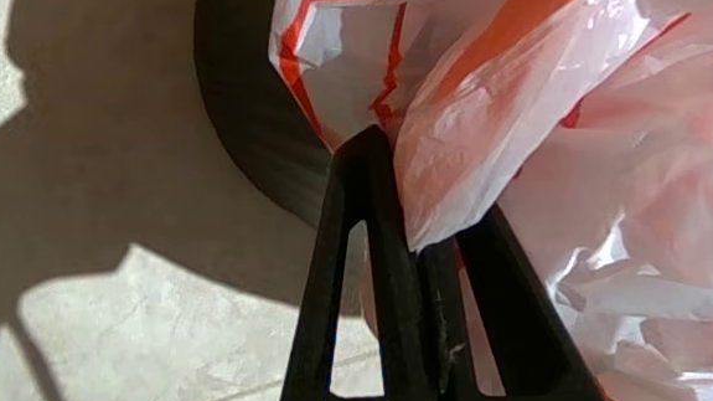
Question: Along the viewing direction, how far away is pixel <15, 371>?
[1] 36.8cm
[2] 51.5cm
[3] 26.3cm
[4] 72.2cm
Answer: 1

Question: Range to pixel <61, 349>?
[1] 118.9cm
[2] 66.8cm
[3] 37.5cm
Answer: 3

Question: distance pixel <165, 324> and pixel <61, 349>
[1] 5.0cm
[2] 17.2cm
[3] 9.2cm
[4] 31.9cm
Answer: 1

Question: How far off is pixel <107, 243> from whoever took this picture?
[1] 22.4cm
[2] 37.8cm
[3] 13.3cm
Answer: 2

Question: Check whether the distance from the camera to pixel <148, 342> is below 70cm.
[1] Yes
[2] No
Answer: 1

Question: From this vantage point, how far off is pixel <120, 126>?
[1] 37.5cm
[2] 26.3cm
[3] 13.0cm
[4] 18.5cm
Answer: 1

